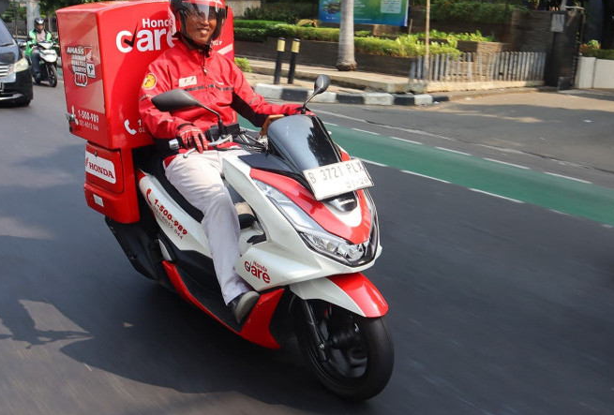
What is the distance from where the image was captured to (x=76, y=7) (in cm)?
421

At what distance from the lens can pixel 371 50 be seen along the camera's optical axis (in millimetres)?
18985

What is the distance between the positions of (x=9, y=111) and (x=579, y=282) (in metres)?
9.45

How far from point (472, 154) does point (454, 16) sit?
45.8 ft

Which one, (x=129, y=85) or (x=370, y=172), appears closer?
(x=129, y=85)

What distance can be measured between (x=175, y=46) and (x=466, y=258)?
264cm

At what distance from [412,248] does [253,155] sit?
2387 millimetres

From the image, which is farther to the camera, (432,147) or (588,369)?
(432,147)

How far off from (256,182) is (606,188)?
6.04 meters

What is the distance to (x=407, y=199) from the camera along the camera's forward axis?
6.68m

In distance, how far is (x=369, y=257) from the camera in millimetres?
2894

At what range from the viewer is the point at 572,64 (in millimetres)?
19316

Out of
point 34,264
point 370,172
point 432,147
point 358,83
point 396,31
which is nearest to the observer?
point 34,264

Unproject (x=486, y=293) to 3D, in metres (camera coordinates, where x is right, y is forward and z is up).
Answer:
(1.17, 4.41, -0.56)

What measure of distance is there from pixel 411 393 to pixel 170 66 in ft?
7.05

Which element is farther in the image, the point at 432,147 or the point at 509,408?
the point at 432,147

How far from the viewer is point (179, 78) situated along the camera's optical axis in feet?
12.4

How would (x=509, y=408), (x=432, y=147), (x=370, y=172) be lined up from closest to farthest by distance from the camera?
(x=509, y=408) < (x=370, y=172) < (x=432, y=147)

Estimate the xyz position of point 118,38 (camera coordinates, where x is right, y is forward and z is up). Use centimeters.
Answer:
(-107, 386, 96)

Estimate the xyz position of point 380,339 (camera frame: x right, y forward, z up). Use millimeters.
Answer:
(302, 2796, -545)

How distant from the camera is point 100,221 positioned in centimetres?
556

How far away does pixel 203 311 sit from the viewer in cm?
365

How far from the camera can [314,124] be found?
10.6ft
